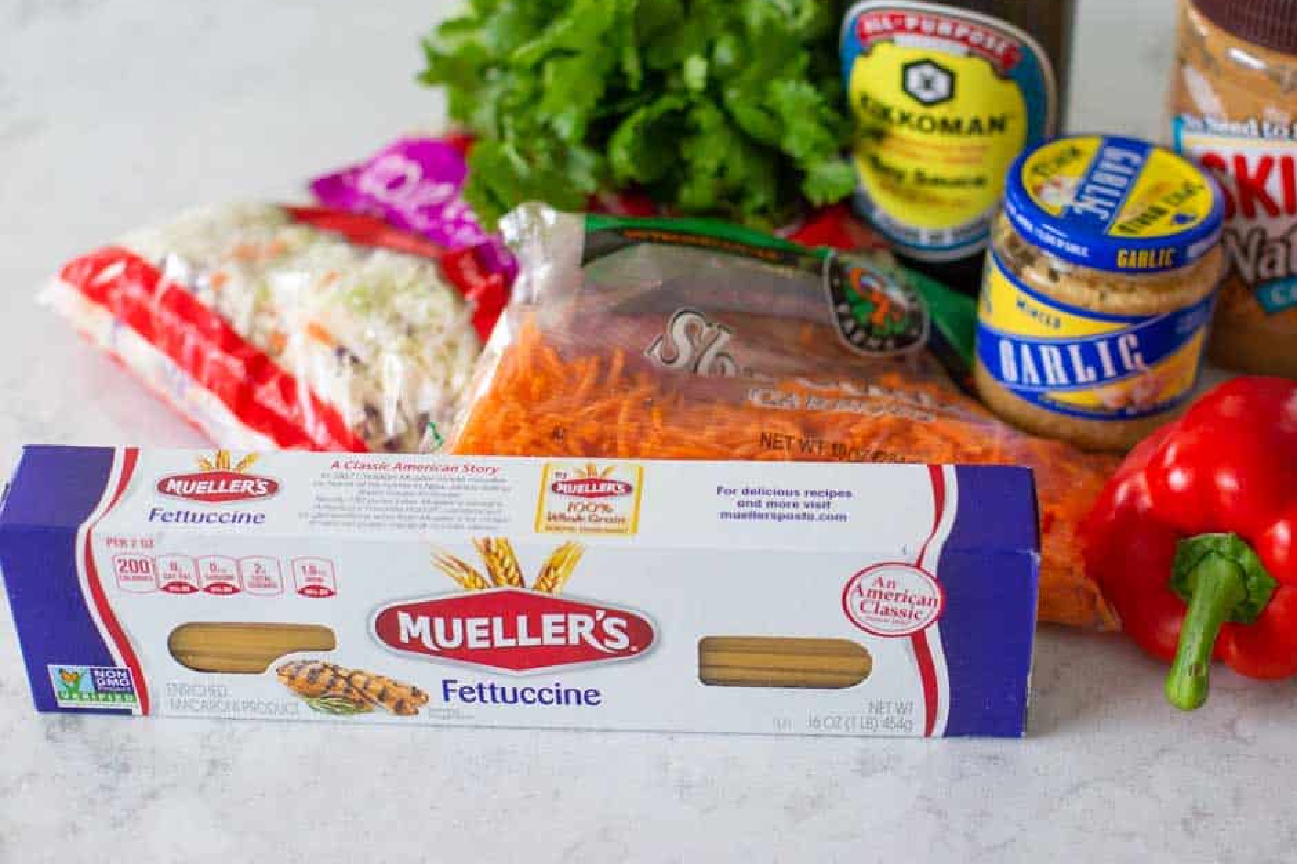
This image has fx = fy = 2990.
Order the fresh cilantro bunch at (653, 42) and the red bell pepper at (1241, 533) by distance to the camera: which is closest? red bell pepper
